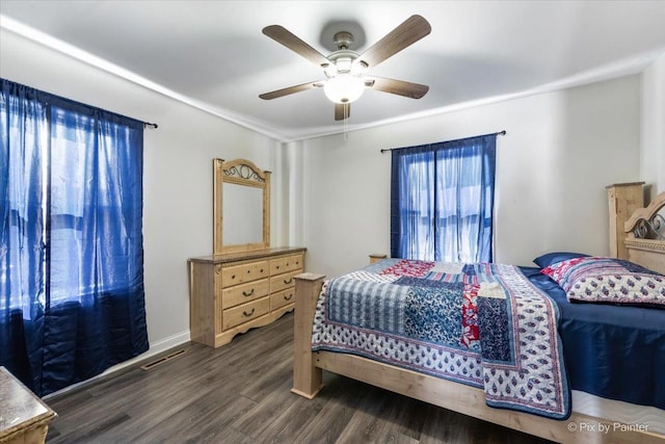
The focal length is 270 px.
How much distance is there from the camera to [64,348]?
6.57ft

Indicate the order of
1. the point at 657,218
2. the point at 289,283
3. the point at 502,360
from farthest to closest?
1. the point at 289,283
2. the point at 657,218
3. the point at 502,360

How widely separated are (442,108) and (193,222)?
10.2 feet

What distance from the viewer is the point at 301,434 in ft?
5.43

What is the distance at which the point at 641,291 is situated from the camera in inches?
57.2

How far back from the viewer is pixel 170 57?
7.19 feet

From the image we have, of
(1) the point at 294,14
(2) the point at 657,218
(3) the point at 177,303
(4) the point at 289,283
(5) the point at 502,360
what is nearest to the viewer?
(5) the point at 502,360

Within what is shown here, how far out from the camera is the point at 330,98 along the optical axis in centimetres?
183

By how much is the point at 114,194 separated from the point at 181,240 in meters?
0.77

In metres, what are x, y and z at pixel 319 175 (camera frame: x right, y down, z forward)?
(-0.20, -0.70, 4.11)

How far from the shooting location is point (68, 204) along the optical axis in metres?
2.07

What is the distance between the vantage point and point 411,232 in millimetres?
3352

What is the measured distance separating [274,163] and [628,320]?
13.1ft

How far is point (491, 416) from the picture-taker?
150 centimetres

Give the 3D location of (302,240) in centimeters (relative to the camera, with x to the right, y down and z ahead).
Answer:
(-46, 29, 426)

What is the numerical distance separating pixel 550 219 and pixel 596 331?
172 centimetres

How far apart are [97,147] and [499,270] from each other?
3571mm

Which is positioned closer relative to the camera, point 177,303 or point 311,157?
point 177,303

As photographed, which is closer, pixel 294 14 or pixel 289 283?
pixel 294 14

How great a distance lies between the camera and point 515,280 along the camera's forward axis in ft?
6.79

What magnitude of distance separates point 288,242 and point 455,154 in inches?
106

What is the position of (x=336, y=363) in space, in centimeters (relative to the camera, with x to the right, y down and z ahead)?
(3, 100, 194)
